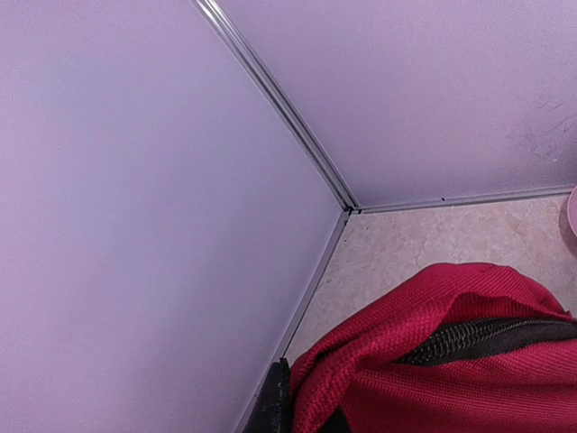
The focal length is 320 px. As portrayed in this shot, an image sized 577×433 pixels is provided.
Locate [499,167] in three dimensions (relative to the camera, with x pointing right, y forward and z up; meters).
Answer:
(0.445, 0.568, 0.105)

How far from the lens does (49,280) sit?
349mm

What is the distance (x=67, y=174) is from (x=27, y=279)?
0.160 meters

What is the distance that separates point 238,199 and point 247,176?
0.053 m

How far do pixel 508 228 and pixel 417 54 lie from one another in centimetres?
35.9

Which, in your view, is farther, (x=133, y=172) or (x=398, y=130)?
(x=398, y=130)

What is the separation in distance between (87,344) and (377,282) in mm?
524

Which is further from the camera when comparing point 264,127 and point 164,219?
point 264,127

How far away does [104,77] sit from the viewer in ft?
1.379

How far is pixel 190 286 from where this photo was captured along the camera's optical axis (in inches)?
20.36

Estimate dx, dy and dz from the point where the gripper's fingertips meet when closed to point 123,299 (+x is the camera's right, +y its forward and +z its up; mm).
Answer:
(-253, 335, -75)

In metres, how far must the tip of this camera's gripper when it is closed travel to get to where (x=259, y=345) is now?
0.563

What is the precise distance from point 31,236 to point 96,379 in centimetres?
23.0

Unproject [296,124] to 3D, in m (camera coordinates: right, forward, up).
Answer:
(0.015, 0.722, 0.216)

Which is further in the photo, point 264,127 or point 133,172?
point 264,127

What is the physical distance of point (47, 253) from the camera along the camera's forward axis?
0.351 metres

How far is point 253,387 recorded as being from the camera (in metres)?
0.589

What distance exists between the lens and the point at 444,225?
1.973ft

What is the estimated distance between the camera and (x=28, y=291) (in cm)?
32.4

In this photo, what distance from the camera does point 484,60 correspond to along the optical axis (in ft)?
1.419

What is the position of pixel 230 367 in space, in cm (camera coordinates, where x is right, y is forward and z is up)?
(-11.3, 55.6, -28.7)

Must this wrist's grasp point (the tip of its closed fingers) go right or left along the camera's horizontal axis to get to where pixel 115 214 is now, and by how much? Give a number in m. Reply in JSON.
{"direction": "left", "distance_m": 0.264}

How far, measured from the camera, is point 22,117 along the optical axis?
1.067 ft

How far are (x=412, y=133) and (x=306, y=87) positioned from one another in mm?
246

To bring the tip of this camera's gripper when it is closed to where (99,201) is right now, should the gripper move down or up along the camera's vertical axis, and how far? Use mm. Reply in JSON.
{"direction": "up", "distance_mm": 74}

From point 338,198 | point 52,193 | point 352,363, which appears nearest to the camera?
point 352,363

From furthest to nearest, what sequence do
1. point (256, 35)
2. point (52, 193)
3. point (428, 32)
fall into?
1. point (256, 35)
2. point (428, 32)
3. point (52, 193)
